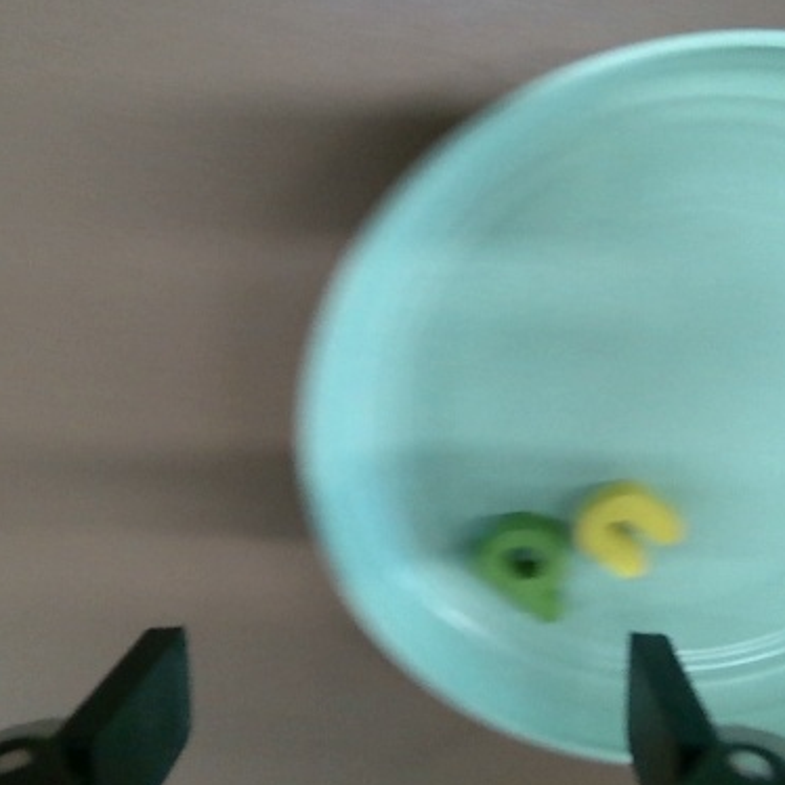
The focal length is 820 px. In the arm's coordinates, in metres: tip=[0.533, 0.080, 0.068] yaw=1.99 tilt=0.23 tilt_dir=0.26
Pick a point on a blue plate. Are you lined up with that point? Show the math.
Blue plate: at (779, 278)
Going straight down, the gripper lands at: (436, 495)
Gap right in the picture ≈ 0.087 m
Gap up in the picture ≈ 0.064 m
Picture right, in the arm's axes = (cos(yaw), sin(yaw)) = (cos(1.99), sin(1.99)) = (-0.407, 0.913)
Picture up, in the arm's axes = (-sin(yaw), cos(yaw)) = (-0.913, -0.407)
Move = gap right * picture right + gap up * picture up = 0.087 * (-0.407, 0.913) + 0.064 * (-0.913, -0.407) = (-0.094, 0.053) m
New position = tip + move = (0.533, 0.080) + (-0.094, 0.053) = (0.439, 0.133) m
Distance to move = sqrt((-0.094)^2 + 0.053^2) = 0.108 m
Lined up (within 0.02 m)? 0.108 >= 0.02, so no
